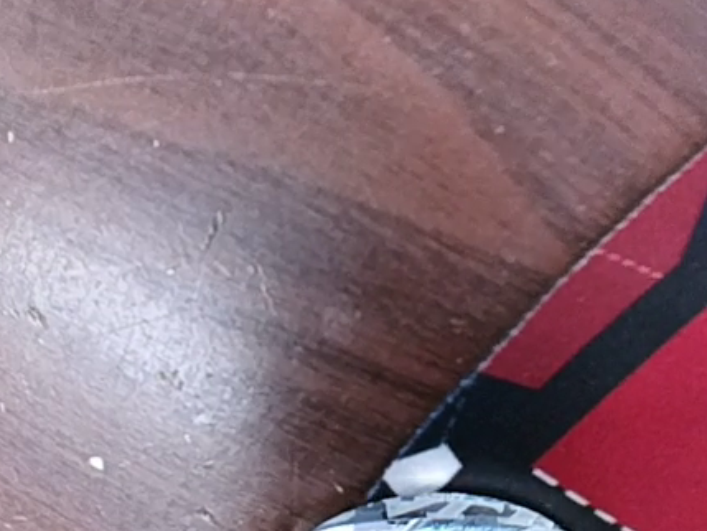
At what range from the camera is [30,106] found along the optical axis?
3.01 inches

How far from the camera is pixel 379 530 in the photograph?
0.08 meters

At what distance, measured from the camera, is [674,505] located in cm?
8.1

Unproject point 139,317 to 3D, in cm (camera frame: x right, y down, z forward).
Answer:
(-3.3, 0.8, 8.3)

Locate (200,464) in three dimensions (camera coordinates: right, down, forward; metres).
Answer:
(-0.026, 0.033, 0.088)

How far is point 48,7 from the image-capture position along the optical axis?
73mm

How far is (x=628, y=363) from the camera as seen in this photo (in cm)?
7.6

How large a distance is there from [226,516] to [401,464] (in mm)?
34

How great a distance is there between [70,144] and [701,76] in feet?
0.31

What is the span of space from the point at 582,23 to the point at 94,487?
11.1cm

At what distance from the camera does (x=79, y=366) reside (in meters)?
0.09

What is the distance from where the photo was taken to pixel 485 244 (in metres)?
0.08

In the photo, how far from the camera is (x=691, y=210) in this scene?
70mm

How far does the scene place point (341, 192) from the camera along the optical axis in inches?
2.98

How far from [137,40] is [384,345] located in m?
0.06

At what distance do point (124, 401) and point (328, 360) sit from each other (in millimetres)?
36

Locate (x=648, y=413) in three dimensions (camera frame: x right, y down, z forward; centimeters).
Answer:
(4.6, 2.3, 7.7)

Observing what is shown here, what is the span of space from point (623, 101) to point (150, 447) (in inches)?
3.61
